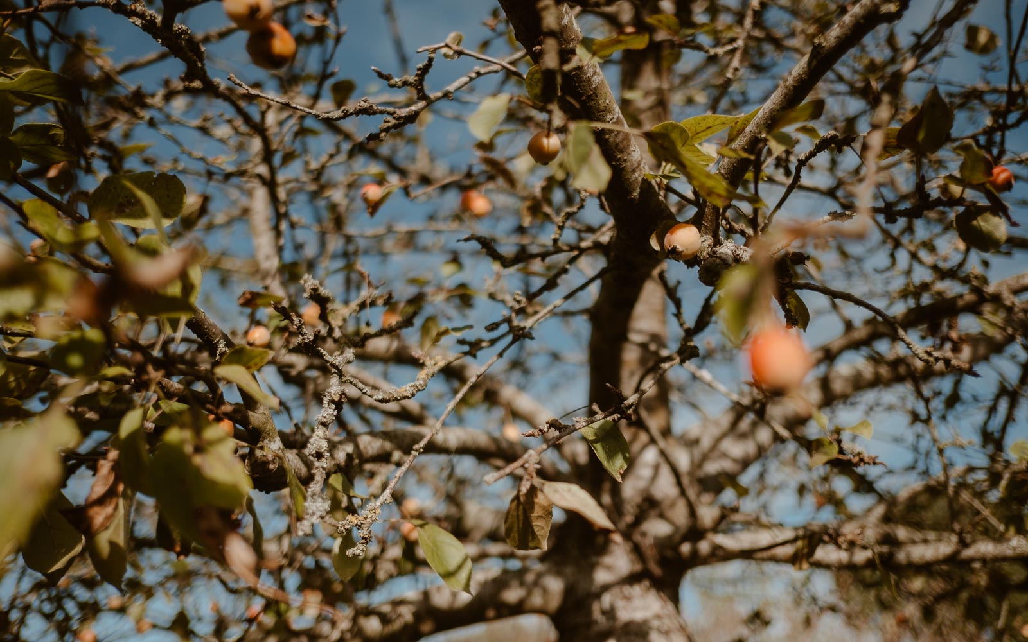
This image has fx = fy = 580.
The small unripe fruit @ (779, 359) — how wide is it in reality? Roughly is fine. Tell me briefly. 3 cm or so.
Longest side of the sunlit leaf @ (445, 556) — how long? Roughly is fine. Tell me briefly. Roughly 6 cm.
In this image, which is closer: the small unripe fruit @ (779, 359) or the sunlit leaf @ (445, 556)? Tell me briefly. The small unripe fruit is closest.
